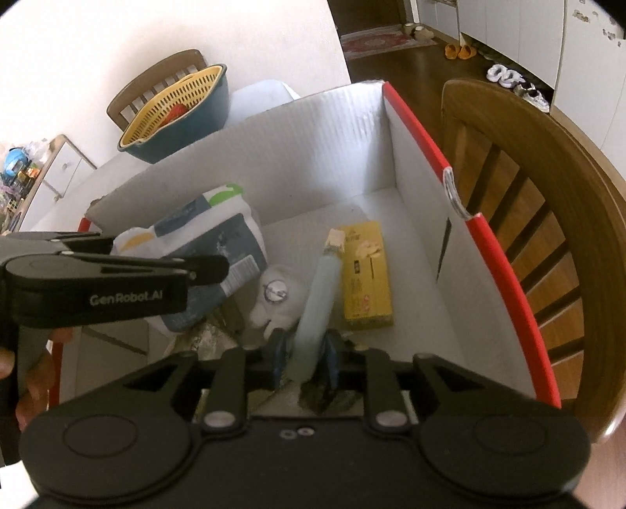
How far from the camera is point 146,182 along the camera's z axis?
204 millimetres

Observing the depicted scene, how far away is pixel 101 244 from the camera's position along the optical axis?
0.566 ft

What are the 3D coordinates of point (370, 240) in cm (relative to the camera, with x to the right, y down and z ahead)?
(4.4, -2.0, 19.8)

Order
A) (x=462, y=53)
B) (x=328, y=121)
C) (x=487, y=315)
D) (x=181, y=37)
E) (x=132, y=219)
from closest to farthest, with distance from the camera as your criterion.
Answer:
(x=487, y=315), (x=328, y=121), (x=132, y=219), (x=181, y=37), (x=462, y=53)

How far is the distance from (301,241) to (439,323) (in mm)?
134

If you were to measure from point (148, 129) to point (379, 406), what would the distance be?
20.22 inches

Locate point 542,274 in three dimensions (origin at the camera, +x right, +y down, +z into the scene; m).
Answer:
(0.293, 0.007, 0.277)

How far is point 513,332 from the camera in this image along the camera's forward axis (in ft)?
0.292

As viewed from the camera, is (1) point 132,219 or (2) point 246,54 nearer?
(1) point 132,219

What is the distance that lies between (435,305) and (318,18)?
120.6 centimetres

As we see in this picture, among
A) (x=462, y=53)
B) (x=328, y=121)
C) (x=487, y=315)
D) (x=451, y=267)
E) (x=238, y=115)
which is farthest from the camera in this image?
(x=462, y=53)

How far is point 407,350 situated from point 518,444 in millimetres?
154

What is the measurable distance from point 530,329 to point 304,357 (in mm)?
98

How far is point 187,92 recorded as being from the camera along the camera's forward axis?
0.402 meters

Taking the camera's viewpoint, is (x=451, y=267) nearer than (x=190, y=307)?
Yes

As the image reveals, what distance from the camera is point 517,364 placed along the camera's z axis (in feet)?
0.291

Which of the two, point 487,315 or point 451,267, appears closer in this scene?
point 487,315

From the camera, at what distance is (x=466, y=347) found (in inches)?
6.28

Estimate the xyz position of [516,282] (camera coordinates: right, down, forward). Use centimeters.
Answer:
(7.8, 0.5, 8.8)

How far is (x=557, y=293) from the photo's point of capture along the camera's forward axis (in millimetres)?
728

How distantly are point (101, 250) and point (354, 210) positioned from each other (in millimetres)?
209

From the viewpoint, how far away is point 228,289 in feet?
0.674

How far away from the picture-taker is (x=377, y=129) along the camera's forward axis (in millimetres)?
198
